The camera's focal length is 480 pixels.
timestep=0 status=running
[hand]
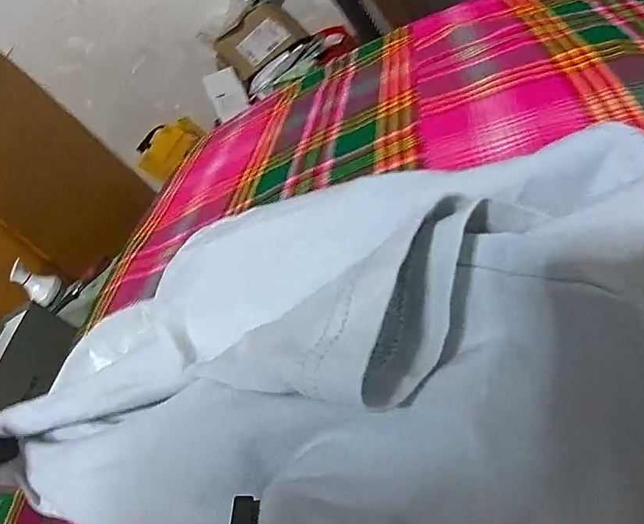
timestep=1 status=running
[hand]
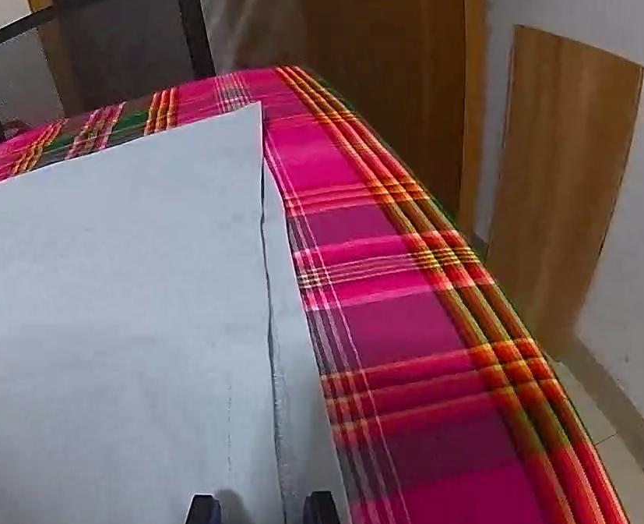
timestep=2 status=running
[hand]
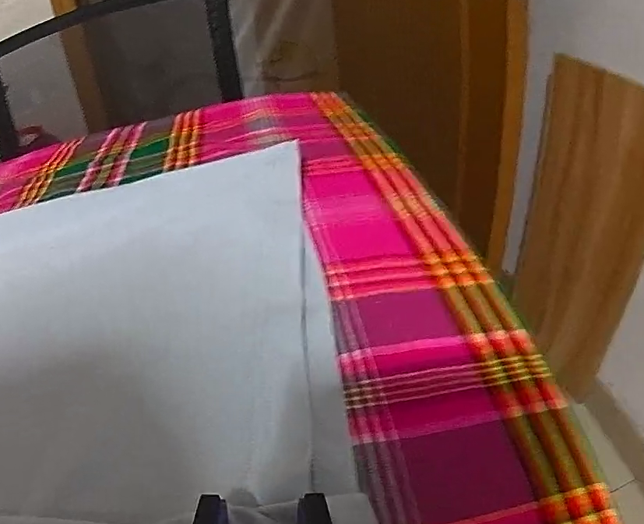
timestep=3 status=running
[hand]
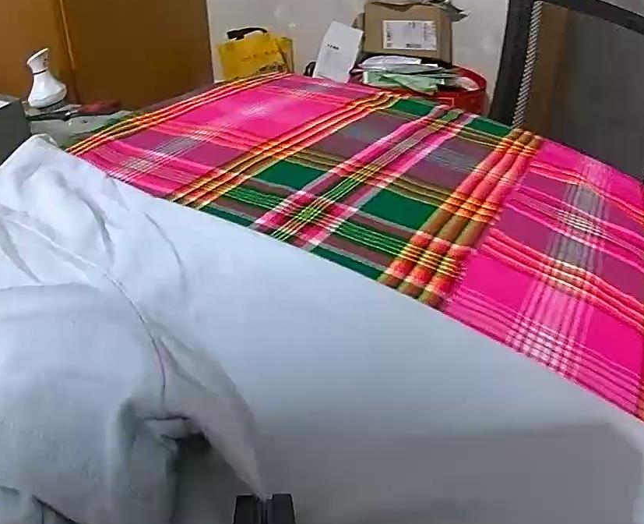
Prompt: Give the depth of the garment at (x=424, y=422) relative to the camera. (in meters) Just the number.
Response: 0.14

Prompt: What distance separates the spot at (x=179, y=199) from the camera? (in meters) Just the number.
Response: 0.28

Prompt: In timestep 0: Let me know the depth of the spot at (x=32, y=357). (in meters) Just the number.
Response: 0.66

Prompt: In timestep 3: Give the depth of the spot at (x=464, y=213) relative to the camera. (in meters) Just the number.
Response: 0.28

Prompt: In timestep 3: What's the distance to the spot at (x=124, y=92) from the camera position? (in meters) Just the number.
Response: 1.14

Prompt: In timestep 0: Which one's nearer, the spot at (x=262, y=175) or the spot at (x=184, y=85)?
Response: spot at (x=262, y=175)

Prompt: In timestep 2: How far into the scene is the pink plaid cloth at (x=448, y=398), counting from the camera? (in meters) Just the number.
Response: 0.16

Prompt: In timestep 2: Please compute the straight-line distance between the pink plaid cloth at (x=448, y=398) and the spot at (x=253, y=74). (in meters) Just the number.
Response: 1.61

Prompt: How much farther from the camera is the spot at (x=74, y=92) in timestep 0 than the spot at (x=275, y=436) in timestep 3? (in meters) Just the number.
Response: 1.20

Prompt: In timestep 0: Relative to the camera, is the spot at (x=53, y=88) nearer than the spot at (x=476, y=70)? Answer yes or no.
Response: No.

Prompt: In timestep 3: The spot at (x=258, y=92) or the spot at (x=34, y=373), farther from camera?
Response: spot at (x=258, y=92)

